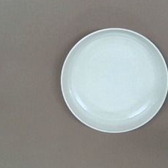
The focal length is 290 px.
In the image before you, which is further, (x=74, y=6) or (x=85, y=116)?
(x=85, y=116)

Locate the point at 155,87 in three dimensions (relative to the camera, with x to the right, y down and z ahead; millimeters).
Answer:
(135, 6, 540)

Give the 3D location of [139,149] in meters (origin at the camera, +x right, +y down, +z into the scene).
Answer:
(0.112, 0.133, 0.585)

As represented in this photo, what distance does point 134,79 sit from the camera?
1.793ft

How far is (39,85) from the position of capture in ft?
1.878

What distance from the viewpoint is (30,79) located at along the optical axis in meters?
0.571

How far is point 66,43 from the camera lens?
546mm

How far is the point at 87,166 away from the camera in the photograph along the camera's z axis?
1.989 ft

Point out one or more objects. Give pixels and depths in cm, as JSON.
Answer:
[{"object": "beige plate", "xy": [115, 80], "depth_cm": 55.1}]

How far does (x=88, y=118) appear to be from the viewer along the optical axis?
0.564 m

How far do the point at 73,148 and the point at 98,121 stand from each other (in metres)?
0.083

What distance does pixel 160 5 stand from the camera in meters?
0.513

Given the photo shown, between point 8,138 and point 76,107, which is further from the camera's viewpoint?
point 8,138

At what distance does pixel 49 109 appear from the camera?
58.3 cm

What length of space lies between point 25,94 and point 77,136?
0.134 m

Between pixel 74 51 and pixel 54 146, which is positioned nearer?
pixel 74 51

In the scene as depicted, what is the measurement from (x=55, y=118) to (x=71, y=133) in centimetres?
4.3

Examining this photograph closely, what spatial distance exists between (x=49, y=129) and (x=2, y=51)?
0.178 m
